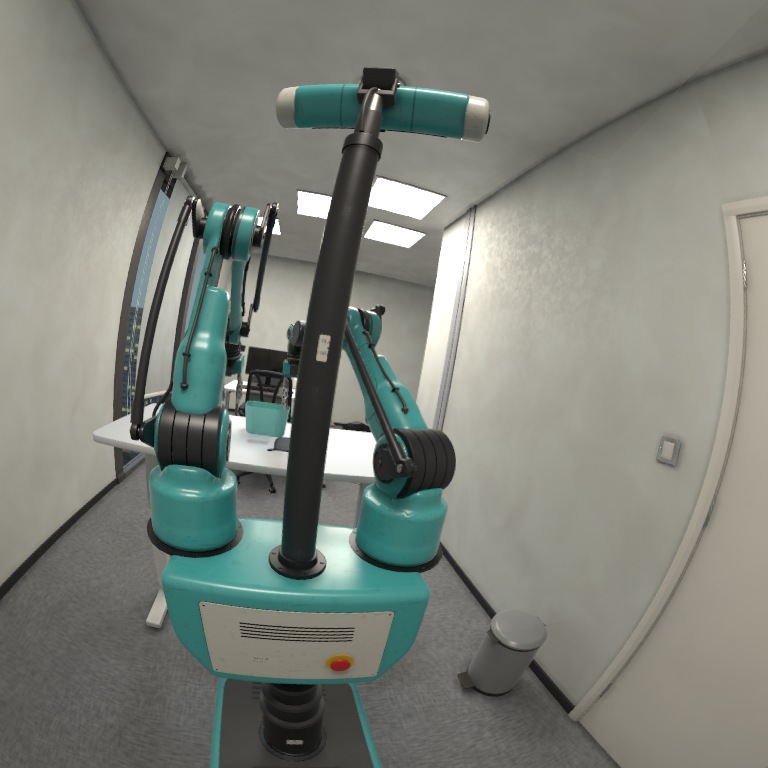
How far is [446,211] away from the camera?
263.0cm

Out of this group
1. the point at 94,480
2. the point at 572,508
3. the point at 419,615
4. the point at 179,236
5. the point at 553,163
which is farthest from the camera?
the point at 94,480

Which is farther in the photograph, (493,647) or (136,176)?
(136,176)

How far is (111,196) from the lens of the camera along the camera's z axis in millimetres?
1326

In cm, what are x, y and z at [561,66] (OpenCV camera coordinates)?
(75.1, -134.3, 78.1)

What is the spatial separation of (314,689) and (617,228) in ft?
6.09

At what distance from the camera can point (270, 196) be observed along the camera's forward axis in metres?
2.72

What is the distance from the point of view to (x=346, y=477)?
103.0cm

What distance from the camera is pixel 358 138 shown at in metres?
0.37

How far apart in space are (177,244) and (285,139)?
2.03m

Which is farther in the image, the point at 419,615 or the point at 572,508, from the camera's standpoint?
the point at 572,508

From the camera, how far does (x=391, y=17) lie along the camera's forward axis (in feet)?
2.38

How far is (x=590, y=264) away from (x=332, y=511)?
249.2 centimetres

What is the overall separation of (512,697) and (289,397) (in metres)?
2.50

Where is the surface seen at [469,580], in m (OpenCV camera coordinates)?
(0.534, 1.228, 1.766)

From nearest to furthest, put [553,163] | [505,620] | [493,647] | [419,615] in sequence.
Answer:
[419,615] < [493,647] < [505,620] < [553,163]

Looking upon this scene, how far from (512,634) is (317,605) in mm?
1046

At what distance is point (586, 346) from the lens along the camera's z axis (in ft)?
4.11

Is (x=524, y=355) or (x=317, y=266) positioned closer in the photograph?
(x=317, y=266)

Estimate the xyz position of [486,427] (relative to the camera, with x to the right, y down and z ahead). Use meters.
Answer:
(0.630, 0.267, 1.952)

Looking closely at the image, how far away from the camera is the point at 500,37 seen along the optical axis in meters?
0.73

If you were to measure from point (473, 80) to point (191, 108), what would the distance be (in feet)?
5.45

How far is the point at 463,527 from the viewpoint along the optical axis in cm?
198.9
